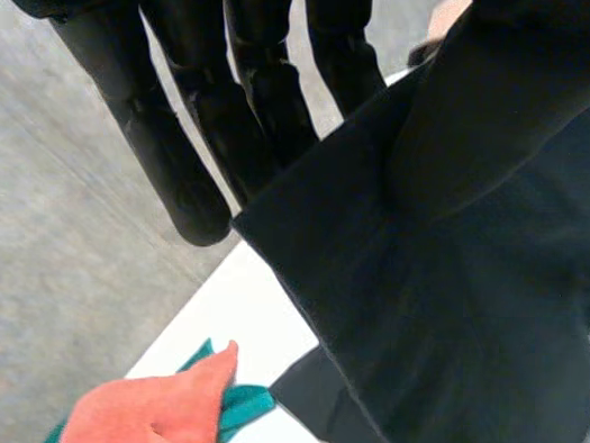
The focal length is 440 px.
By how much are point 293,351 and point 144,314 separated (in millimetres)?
380

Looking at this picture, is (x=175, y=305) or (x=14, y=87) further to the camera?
(x=175, y=305)

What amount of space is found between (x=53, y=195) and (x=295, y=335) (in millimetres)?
454

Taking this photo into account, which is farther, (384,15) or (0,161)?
(384,15)

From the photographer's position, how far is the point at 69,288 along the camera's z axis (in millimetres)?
727

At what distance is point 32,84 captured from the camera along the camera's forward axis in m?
0.694

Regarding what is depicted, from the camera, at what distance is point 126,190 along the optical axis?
0.773 m

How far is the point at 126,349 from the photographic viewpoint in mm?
776

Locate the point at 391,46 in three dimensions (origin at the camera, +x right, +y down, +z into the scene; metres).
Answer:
(0.246, -0.443, 1.113)

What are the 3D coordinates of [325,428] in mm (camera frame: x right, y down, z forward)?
(29, 196, 411)

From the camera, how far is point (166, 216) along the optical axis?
81.1 centimetres

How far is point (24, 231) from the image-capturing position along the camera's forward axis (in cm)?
69.3

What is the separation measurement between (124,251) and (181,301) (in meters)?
0.140

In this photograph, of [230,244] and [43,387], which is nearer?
[43,387]

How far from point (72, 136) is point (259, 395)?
0.515 metres

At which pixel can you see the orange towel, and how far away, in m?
(139, 441), 0.482 m

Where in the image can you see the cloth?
(477,273)

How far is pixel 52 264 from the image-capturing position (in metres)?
0.714

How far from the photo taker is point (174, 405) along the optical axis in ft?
1.597
